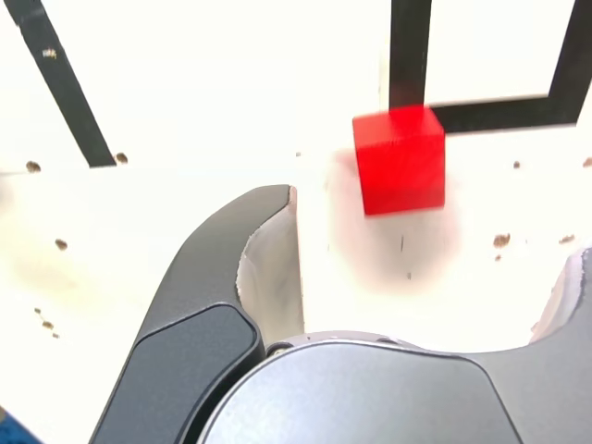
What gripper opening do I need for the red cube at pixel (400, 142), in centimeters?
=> Roughly 3.9cm.
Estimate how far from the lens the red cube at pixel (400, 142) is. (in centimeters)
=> Roughly 16.2cm.
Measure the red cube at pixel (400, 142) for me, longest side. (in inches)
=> Roughly 2.2in.
